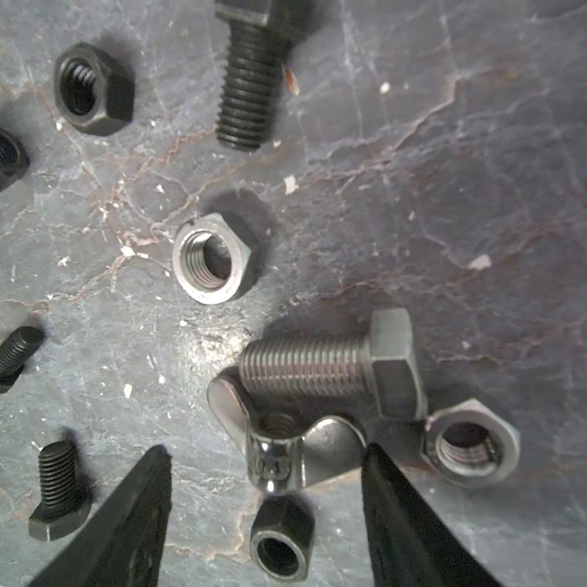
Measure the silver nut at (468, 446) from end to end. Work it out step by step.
True size ≈ 2.1 cm
Edge pixels: (446, 478), (494, 412)
Size in the image = √((494 − 446)² + (478 − 412)²) = 82 px
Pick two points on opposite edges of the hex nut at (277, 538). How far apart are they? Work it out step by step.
True size ≈ 2.1 cm
Edge pixels: (250, 535), (311, 542)
Size in the image = √((311 − 250)² + (542 − 535)²) = 61 px
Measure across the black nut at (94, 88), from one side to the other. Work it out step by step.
True size ≈ 2.2 cm
Edge pixels: (65, 118), (119, 64)
Size in the image = √((119 − 65)² + (118 − 64)²) = 76 px
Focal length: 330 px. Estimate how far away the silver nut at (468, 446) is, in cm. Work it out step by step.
Distance = focal length × true size / size in the image = 330 × 2.1 / 82 = 8.5 cm
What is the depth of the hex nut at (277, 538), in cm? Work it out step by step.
Distance = focal length × true size / size in the image = 330 × 2.1 / 61 = 11.4 cm
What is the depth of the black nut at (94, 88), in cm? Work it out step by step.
Distance = focal length × true size / size in the image = 330 × 2.2 / 76 = 9.6 cm
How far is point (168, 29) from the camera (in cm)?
9.6
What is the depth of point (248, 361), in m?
0.10
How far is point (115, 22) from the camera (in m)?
0.10
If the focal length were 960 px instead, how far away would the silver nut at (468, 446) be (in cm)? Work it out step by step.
Distance = focal length × true size / size in the image = 960 × 2.1 / 82 = 24.6 cm
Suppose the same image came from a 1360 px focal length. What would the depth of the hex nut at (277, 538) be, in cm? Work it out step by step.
Distance = focal length × true size / size in the image = 1360 × 2.1 / 61 = 46.8 cm
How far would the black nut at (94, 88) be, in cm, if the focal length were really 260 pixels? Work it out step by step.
Distance = focal length × true size / size in the image = 260 × 2.2 / 76 = 7.5 cm
